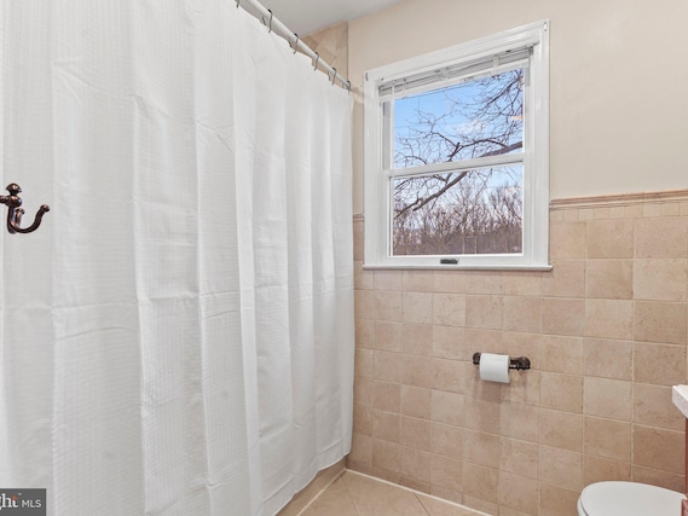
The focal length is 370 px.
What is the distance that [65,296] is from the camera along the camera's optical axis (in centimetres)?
85

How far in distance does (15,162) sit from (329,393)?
4.89 feet

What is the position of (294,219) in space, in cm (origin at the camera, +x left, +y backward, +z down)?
(21, -161, -17)

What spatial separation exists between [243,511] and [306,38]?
2.38 metres

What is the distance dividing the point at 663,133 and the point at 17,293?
2046 mm

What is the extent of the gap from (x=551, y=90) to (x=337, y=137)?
981 millimetres

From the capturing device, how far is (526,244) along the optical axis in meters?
1.65

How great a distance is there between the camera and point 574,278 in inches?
59.6

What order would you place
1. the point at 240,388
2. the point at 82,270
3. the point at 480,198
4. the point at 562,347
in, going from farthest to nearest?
the point at 480,198 > the point at 562,347 > the point at 240,388 > the point at 82,270

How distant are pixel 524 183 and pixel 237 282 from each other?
1.31m

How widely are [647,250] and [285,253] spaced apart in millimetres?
1391

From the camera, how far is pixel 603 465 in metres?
1.46

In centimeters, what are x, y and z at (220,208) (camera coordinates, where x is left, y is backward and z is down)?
(40, -121, -16)

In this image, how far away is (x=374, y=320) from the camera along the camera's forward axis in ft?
6.54

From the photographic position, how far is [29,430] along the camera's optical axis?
801 mm

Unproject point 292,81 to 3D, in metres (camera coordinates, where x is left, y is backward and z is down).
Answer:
(0.22, -1.59, -0.76)

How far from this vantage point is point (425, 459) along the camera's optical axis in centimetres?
184

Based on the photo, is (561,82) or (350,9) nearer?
(561,82)

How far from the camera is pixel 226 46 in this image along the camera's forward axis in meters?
1.23

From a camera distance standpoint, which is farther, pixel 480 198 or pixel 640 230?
pixel 480 198

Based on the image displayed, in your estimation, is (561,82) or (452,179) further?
(452,179)

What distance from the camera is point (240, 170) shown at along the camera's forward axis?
1277mm

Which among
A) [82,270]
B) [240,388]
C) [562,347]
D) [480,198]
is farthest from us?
[480,198]
